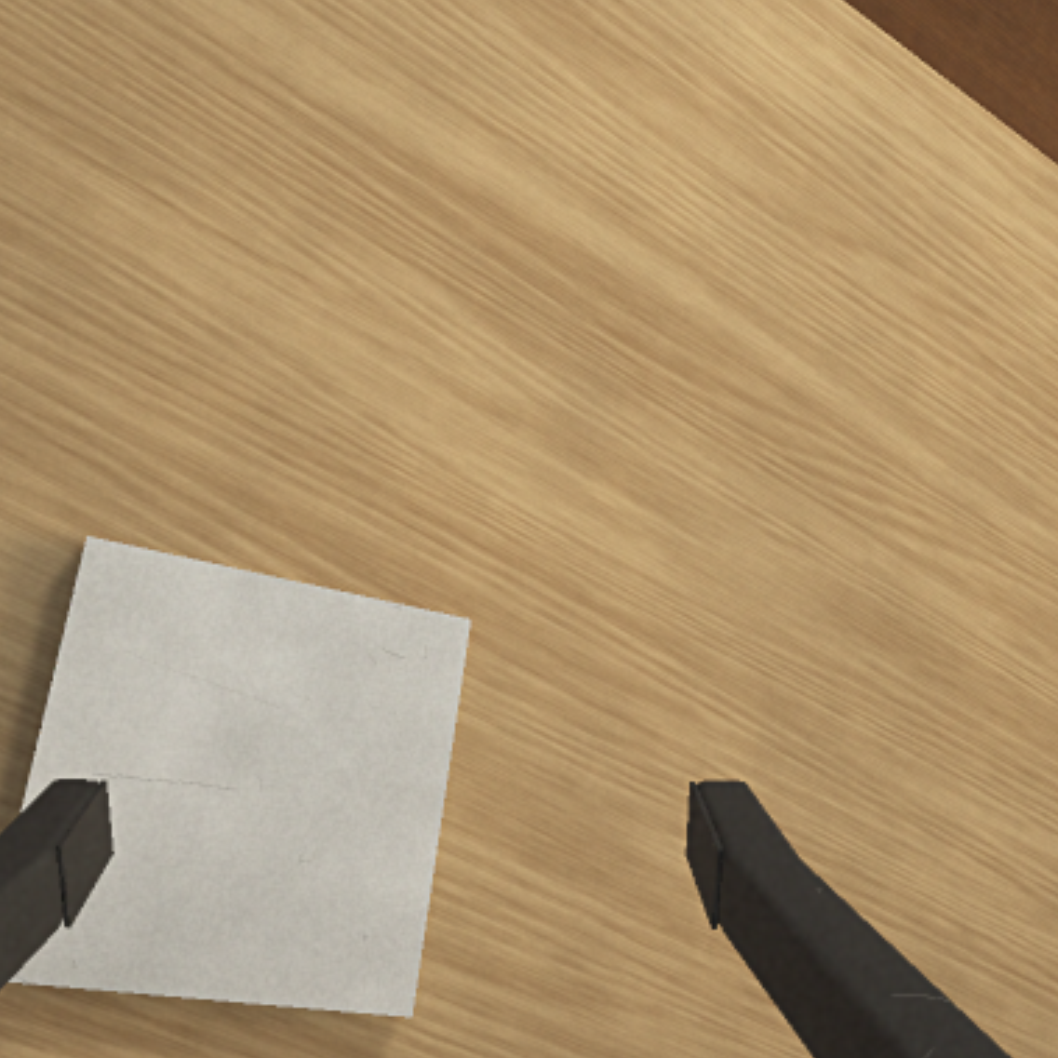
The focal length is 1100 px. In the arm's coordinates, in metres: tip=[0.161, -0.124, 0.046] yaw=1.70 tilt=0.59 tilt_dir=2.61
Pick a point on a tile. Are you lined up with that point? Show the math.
Tile: pixel (249, 783)
Where the gripper would land: (306, 800)
Error right in the picture ≈ -0.011 m
Error up in the picture ≈ 0.003 m
Picture right, in the arm's axes = (cos(yaw), sin(yaw)) = (cos(1.70), sin(1.70)) = (-0.129, 0.992)
Picture up, in the arm's axes = (-sin(yaw), cos(yaw)) = (-0.992, -0.129)
Move = error right × picture right + error up × picture up = -0.011 × (-0.129, 0.992) + 0.003 × (-0.992, -0.129) = (-0.002, -0.011) m
Target = tip + move = (0.161, -0.124) + (-0.002, -0.011) = (0.159, -0.135) m
Length of the move = √((-0.002)² + (-0.011)²) = 0.011 m
Lined up (within 0.02 m)? 0.011 < 0.02, so yes
